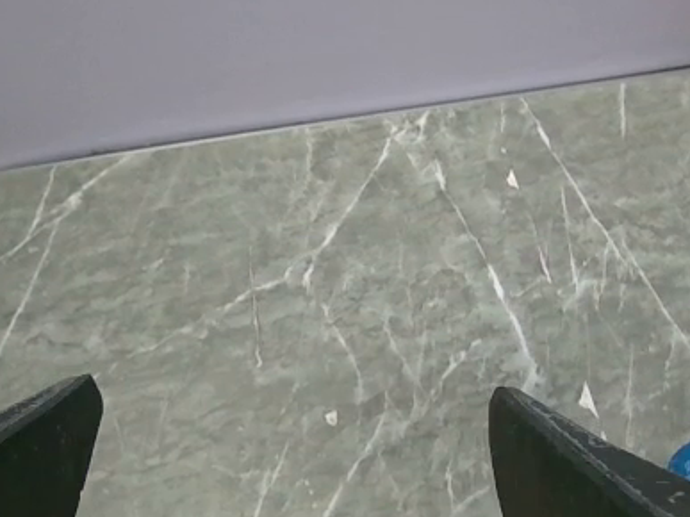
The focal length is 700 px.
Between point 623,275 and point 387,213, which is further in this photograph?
point 387,213

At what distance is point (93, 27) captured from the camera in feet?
1.70

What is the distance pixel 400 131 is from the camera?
62.0 centimetres

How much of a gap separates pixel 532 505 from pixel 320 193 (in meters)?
0.48

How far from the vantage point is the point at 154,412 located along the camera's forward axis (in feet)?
1.59

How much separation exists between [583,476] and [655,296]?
1.537 feet

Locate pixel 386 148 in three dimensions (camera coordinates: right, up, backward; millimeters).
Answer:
(35, 93, -611)

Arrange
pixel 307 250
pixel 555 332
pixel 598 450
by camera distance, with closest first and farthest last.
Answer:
1. pixel 598 450
2. pixel 555 332
3. pixel 307 250

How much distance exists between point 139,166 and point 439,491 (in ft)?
1.21

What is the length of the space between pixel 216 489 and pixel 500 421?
354 mm

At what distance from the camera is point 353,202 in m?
0.58

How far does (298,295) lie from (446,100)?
0.769ft

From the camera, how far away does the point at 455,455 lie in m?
0.46

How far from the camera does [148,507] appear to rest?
1.470ft

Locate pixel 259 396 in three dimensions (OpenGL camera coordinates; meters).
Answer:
(-0.061, -0.098, -0.489)

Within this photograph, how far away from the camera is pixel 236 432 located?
47.5 cm

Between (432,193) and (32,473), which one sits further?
(432,193)

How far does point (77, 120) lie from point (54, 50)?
0.07 metres

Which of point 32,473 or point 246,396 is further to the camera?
point 246,396

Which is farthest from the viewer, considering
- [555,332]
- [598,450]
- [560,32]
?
[560,32]

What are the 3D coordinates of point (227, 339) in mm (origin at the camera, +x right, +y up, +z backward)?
(-88, -61, -514)

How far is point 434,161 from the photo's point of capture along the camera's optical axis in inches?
23.68

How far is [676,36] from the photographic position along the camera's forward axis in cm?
62.7
